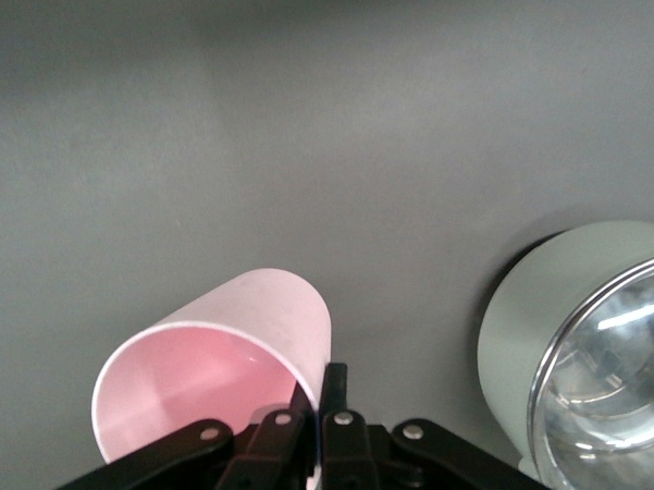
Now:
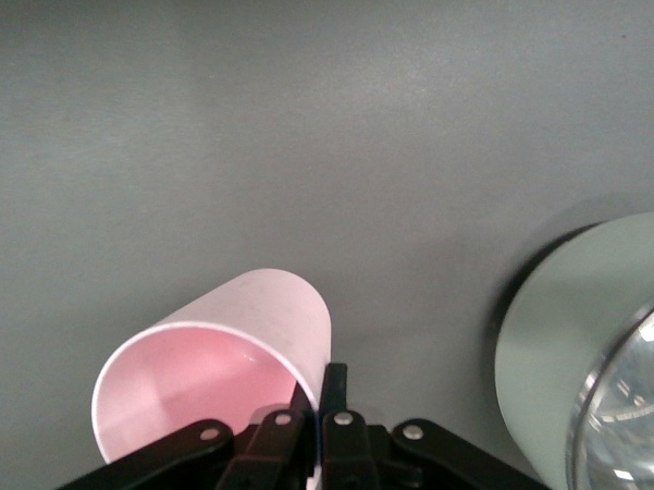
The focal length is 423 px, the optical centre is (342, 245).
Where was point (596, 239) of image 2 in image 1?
[560, 244]
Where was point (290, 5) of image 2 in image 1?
[299, 52]
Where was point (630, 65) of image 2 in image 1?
[589, 96]
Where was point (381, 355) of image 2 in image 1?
[380, 346]
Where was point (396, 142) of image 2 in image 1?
[390, 164]
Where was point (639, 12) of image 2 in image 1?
[594, 52]
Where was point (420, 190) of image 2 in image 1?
[411, 204]
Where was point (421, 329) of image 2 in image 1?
[415, 323]
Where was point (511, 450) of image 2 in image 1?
[496, 430]
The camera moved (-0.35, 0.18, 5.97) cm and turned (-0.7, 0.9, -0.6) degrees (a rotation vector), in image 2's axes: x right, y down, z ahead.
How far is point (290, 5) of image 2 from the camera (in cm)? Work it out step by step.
In image 1: (299, 52)
Lens distortion: small
Corrected for the turn = (299, 52) rotated by (0.7, -0.9, 0.6) degrees = (294, 45)
Shift in y = 45 - 5 = 40 px
Pixels from centre = 45 - 245 = -200 px
Depth = (focal length * move down - pixels from centre * move ahead) / shift = (423 * 0.18 - (-200) * 5.97) / 40 = (76.14 - (-1194)) / 40 = 1270.14 / 40 = 31.8 cm
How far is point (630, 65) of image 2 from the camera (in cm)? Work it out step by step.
In image 1: (589, 96)
Lens distortion: small
Corrected for the turn = (589, 96) rotated by (0.7, -0.9, 0.6) degrees = (583, 94)
Shift in x = 583 - 630 = -47 px
Pixels from centre = 583 - 342 = 241 px
Depth = (focal length * move right - pixels from centre * move ahead) / shift = (423 * (-0.35) - 241 * 5.97) / (-47) = (-148.05 - 1438.77) / (-47) = -1586.82 / (-47) = 33.8 cm
